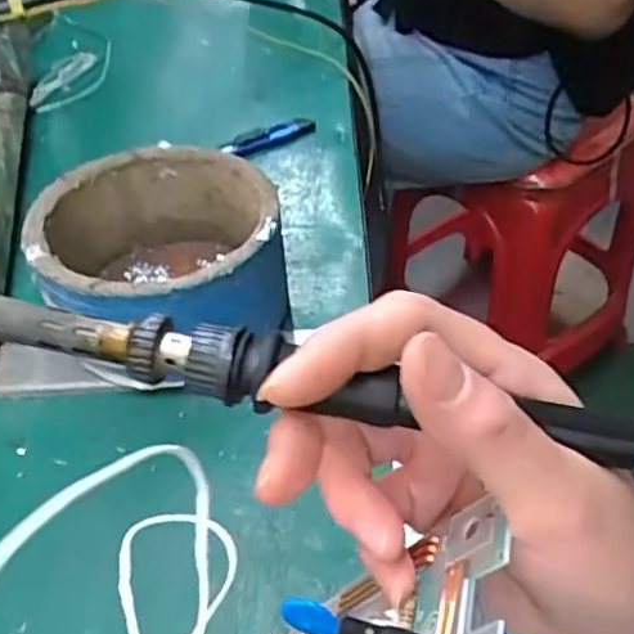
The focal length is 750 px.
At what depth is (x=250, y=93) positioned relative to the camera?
0.656 metres

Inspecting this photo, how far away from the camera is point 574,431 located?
0.187 metres

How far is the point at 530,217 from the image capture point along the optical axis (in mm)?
1110

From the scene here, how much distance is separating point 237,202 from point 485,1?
516 mm

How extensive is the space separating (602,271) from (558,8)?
706mm

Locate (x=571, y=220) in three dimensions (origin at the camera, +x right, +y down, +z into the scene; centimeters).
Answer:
(38.5, -14.4, 112.8)

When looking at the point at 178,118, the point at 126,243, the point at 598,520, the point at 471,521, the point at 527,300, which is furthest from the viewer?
the point at 527,300

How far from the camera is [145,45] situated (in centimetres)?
65.6

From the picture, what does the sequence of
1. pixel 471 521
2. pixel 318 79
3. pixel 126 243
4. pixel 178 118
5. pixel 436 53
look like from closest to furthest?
pixel 471 521 → pixel 126 243 → pixel 318 79 → pixel 178 118 → pixel 436 53

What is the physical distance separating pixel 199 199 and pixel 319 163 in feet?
0.354

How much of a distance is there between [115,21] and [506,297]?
2.890ft

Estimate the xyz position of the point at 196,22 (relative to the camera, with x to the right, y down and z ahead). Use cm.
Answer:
(-9.4, -22.9, 62.0)

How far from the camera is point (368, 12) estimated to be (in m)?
1.047

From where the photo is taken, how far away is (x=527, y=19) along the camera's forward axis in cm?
85.4

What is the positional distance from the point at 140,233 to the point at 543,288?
3.283ft

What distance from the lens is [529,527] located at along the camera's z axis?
0.587ft

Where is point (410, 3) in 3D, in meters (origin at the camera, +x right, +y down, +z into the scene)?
(0.109, -0.354, 0.887)

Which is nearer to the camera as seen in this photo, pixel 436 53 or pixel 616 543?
pixel 616 543

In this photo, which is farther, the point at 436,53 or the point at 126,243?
the point at 436,53

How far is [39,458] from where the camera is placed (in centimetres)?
35.7

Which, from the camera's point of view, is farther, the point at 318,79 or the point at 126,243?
the point at 318,79

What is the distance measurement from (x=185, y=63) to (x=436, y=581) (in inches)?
21.98

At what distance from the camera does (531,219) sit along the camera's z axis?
111.0 centimetres
